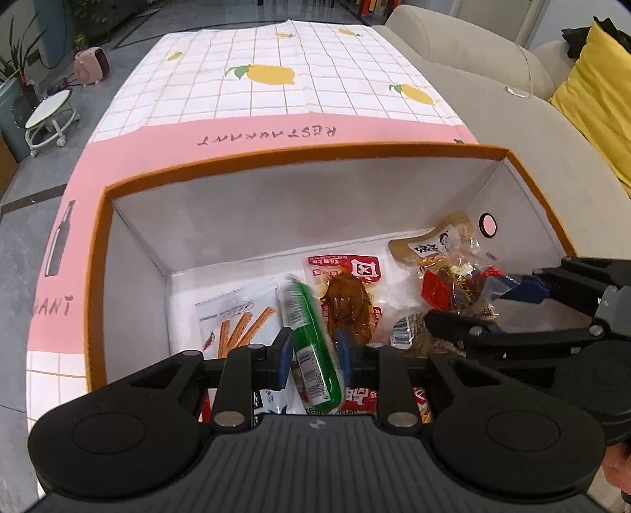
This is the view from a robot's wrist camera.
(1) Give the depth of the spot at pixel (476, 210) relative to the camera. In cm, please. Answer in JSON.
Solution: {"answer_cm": 24.3}
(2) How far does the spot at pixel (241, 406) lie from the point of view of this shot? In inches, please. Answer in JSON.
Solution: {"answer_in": 2.6}
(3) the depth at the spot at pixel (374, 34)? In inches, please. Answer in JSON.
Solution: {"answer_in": 22.7}
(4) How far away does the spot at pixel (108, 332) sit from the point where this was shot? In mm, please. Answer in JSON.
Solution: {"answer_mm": 114}
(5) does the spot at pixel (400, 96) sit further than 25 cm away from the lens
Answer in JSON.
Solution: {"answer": true}
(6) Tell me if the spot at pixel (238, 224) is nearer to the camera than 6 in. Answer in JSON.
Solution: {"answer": false}
